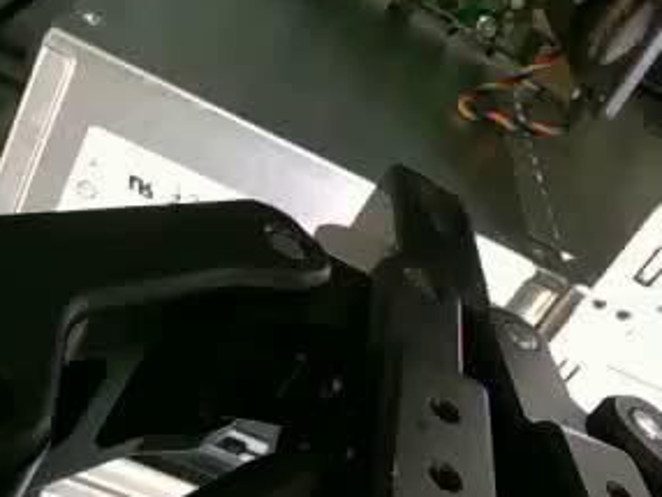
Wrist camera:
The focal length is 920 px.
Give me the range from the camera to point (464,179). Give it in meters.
0.250
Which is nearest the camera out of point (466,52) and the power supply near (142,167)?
power supply near (142,167)
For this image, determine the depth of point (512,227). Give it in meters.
0.239
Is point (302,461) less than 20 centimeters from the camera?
yep
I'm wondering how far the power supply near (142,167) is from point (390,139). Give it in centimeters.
6.7
